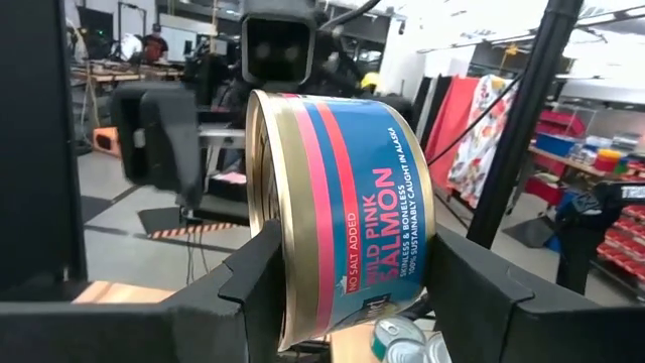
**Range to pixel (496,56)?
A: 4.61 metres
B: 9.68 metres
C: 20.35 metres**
A

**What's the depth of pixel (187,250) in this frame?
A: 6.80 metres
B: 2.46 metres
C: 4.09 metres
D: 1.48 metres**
B

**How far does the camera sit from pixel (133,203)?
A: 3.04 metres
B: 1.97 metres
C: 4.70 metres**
A

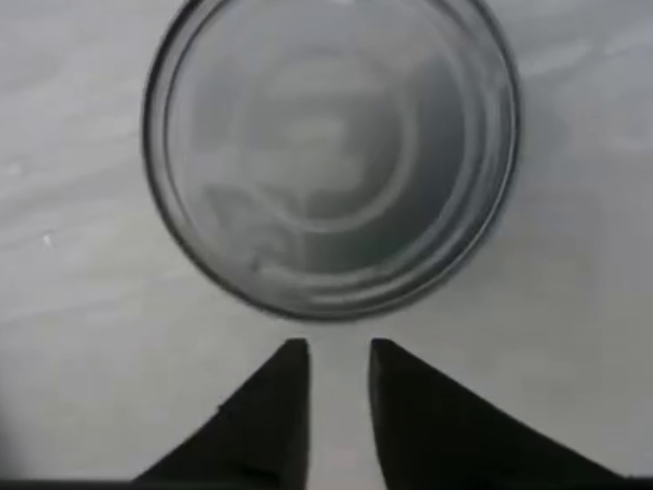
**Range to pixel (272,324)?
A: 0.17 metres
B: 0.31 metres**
A

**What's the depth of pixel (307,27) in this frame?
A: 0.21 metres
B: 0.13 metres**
B

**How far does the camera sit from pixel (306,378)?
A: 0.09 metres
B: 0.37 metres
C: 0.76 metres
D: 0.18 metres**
A

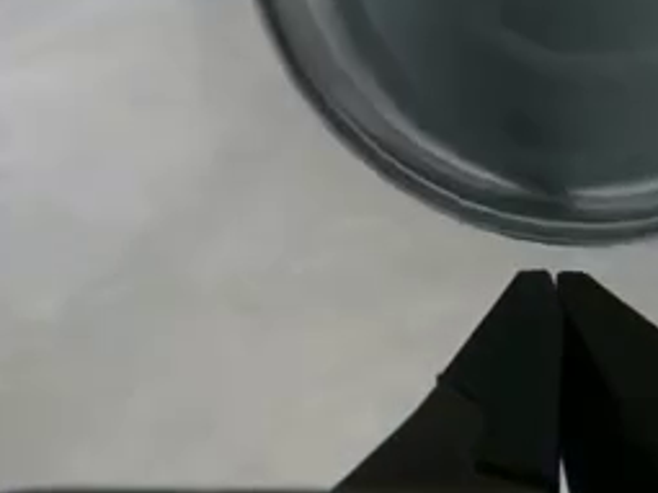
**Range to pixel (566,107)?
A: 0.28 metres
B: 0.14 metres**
B

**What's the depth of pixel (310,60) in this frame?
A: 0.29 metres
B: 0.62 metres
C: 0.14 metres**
C

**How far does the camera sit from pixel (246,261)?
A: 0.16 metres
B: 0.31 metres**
A

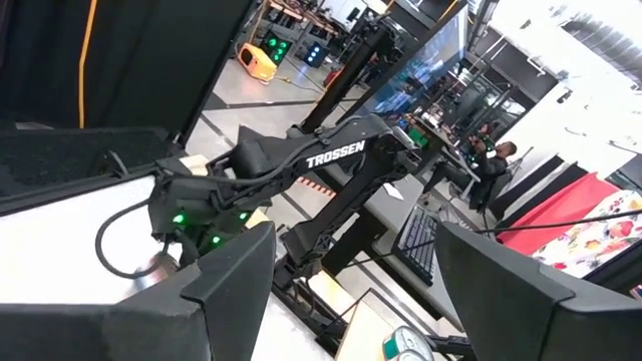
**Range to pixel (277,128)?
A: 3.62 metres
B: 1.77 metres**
A

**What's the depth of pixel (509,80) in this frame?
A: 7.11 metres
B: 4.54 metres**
B

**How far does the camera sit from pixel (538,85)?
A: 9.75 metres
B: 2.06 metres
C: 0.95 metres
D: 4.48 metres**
D

